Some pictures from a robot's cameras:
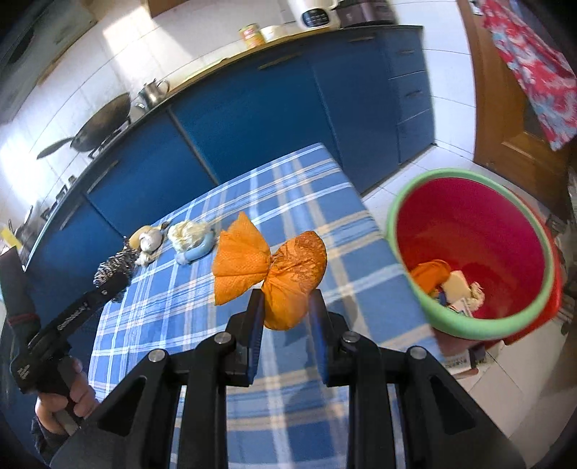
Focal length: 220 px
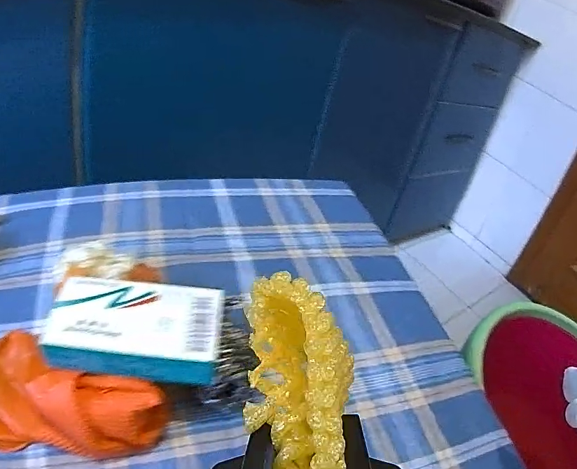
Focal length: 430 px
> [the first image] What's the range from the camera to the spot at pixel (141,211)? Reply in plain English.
60.5 cm or so.
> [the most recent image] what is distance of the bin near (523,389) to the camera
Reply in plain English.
About 43.4 cm from the camera.
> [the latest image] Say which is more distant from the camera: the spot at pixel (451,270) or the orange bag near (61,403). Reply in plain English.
The spot at pixel (451,270), it's more distant.
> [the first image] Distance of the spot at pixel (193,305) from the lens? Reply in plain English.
I'd say 26.3 cm.
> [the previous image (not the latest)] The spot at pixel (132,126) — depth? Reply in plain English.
Approximately 45.2 cm.
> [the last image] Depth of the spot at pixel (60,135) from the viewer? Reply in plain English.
The depth is 55.1 cm.
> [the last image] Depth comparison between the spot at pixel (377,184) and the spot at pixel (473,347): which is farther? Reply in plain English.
The spot at pixel (377,184) is farther.
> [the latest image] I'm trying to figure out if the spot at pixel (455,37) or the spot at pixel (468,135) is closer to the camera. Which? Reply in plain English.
Going with the spot at pixel (455,37).
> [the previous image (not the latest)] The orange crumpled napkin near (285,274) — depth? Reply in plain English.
Maybe 12.2 cm.
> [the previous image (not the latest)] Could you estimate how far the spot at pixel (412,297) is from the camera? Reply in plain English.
It's 16.9 cm away.
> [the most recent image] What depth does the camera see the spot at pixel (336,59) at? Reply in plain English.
Close to 77.8 cm.
